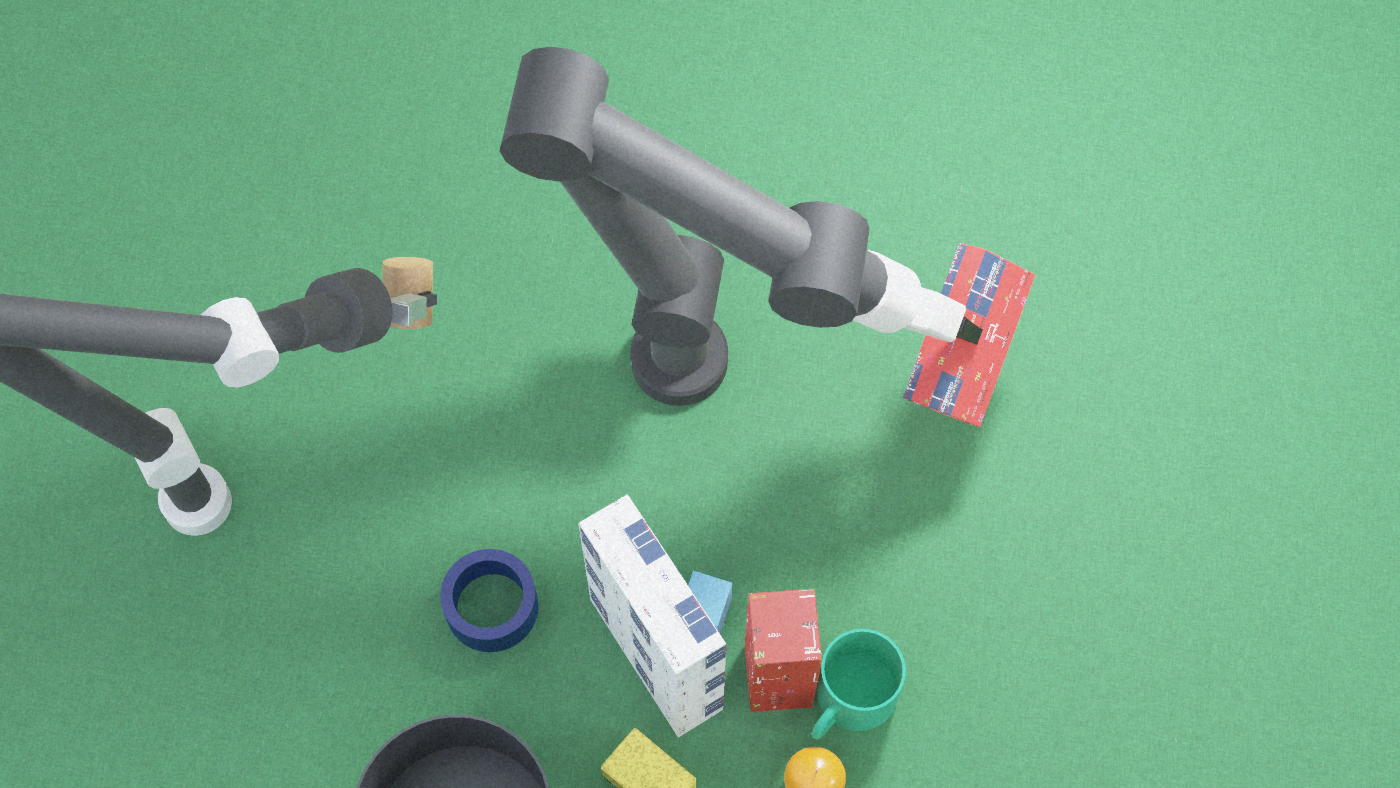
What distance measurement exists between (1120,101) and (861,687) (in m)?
0.813

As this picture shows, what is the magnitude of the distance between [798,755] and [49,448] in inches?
36.11

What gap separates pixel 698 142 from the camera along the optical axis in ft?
8.045

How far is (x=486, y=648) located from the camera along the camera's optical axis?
2.185m

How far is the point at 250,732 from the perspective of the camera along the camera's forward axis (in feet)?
7.094

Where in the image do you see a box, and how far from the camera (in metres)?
(782, 649), 2.007 metres

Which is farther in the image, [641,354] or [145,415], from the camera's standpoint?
[641,354]

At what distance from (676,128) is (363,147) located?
14.98 inches

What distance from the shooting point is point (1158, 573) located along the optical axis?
223.5 centimetres

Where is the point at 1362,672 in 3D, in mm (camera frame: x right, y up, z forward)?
(719, -302, 2190)

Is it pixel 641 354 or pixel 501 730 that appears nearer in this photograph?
pixel 501 730

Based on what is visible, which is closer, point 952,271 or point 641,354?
point 952,271

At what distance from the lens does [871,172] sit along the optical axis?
7.992 feet

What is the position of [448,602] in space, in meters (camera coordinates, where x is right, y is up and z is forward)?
(-0.270, -0.224, 2.170)

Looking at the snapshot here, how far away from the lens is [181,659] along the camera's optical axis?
2.194 metres

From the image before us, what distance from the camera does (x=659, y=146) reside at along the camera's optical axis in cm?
186.9

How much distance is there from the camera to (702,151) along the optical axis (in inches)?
96.35

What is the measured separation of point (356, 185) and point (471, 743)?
2.313ft
